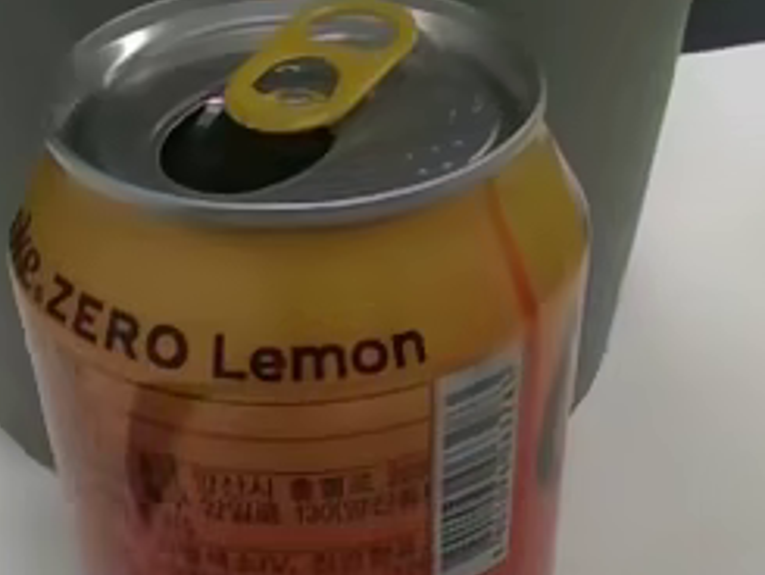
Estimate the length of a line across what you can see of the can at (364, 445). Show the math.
Physical size ~ 5.8 cm
Edge pixels: (54, 445), (560, 445)
Apparent size = 560 - 54 = 506 px
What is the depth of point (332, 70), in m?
0.137
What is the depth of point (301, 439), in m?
0.121
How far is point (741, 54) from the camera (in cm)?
43.0
